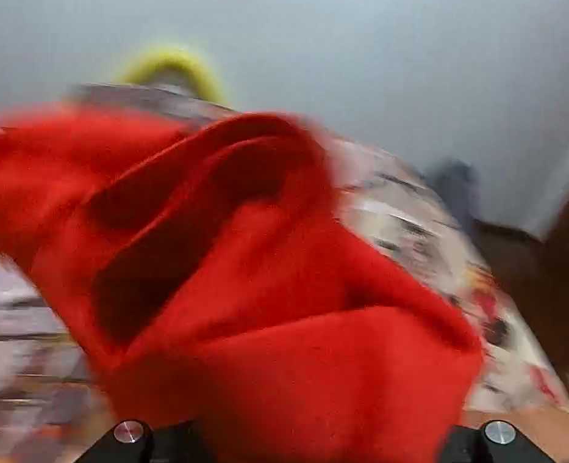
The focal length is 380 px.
[request] In three-dimensional space, how far apart are the surface at (244, 402) and the surface at (475, 41)? Reply in plain English.
[reply] roughly 61.6 inches
[request] Based on this photo, what's the distance between the surface at (508, 334) and the surface at (41, 90)? Reply in plain English.
[reply] I'd say 60.3 inches.
[request] Tell which is farther away: the surface at (244, 402) or the surface at (508, 334). Reply in plain English.
[reply] Farther: the surface at (508, 334)
[request] If you measured from the camera, would the surface at (126, 18) or the surface at (458, 87) be closer? Reply in plain English.
[reply] The surface at (126, 18) is nearer the lens.
[request] In this picture, how far from the camera is the surface at (33, 44)? Reply in plain English.
[reply] The depth is 38.3 inches.
[request] Give me the range from the camera to the surface at (41, 90). Reply in plain English.
[reply] Roughly 42.7 inches.
[request] Please give distance of the surface at (33, 44) from the surface at (126, 18). Reply in plain English.
[reply] Approximately 14.4 inches.
